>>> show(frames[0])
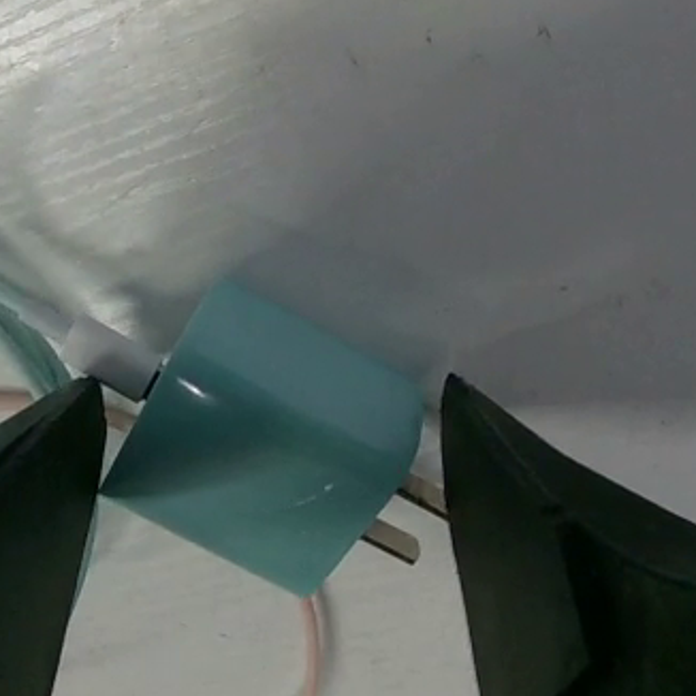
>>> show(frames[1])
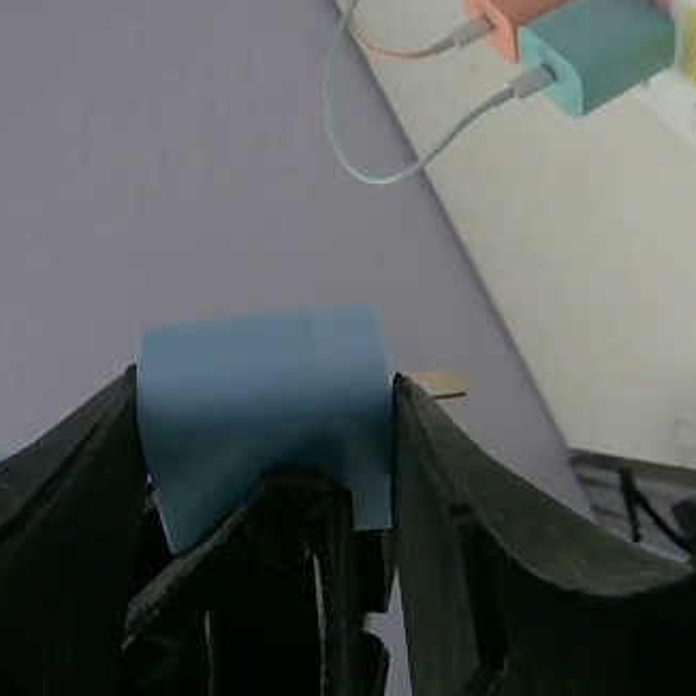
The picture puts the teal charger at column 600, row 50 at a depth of 0.310 m.
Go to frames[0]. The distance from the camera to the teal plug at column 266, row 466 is 0.131 m.
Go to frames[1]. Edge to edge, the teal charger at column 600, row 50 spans 0.045 m.
